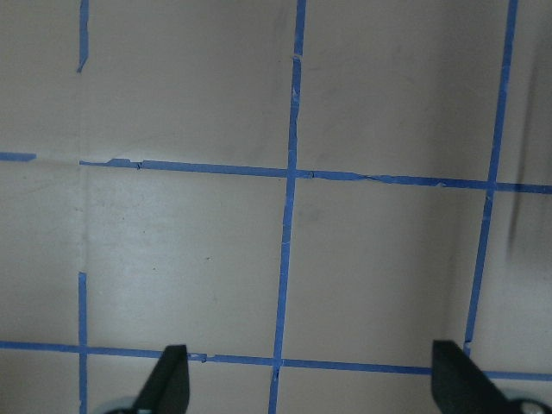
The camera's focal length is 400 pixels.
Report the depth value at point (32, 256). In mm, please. The range from the camera to point (32, 256) is 489mm.
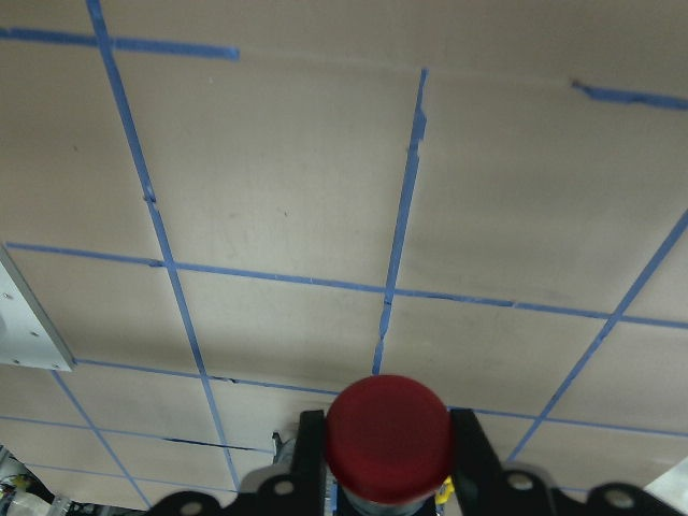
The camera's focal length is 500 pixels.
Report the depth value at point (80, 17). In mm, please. The range from the camera to point (80, 17) is 354mm.
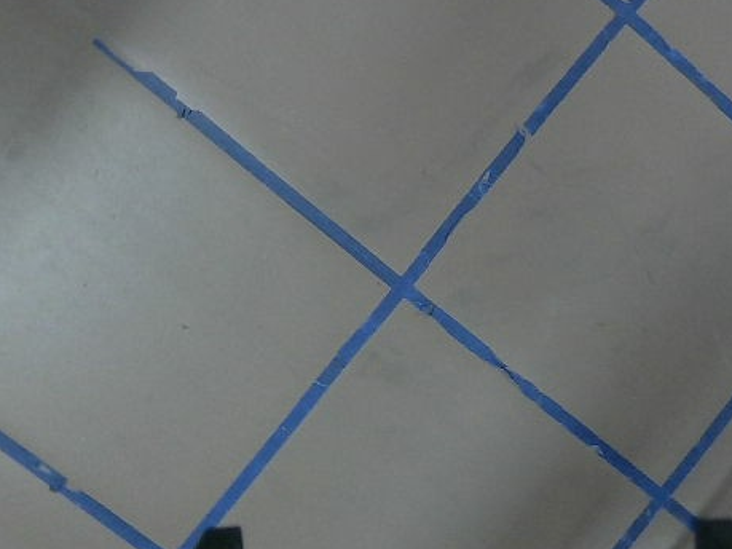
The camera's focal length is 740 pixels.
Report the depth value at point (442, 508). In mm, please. The range from the camera to point (442, 508) is 506mm.
